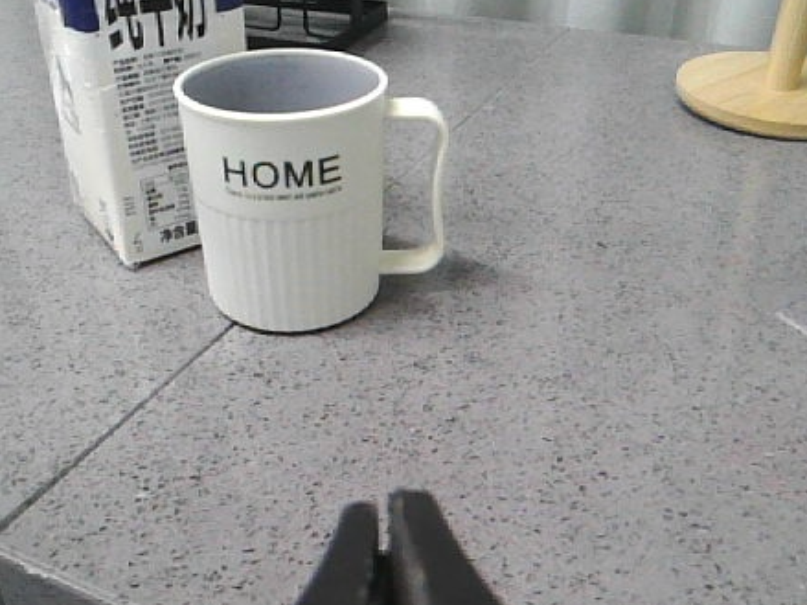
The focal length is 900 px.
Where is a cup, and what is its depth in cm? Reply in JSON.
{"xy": [291, 190], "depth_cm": 33.9}
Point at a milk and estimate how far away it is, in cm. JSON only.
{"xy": [142, 72], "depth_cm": 37.6}
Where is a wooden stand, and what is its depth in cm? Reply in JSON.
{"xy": [784, 81], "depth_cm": 57.7}
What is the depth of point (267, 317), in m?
0.37
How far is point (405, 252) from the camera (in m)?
0.40
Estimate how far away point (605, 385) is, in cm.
35.0
